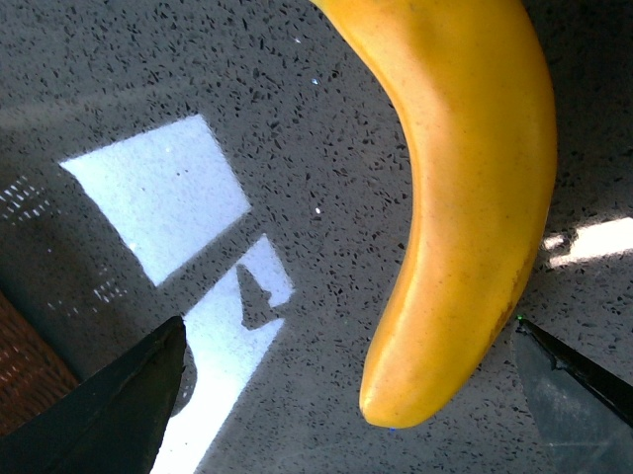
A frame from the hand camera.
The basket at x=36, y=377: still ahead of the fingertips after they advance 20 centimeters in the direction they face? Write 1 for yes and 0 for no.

0

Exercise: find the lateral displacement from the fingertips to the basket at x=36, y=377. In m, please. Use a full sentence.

To line the gripper up with the basket at x=36, y=377, it needs to move 0.197 meters left.

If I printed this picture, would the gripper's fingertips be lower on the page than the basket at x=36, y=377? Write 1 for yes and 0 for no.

0.

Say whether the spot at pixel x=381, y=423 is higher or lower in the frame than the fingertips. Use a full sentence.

The spot at pixel x=381, y=423 is lower in the frame.

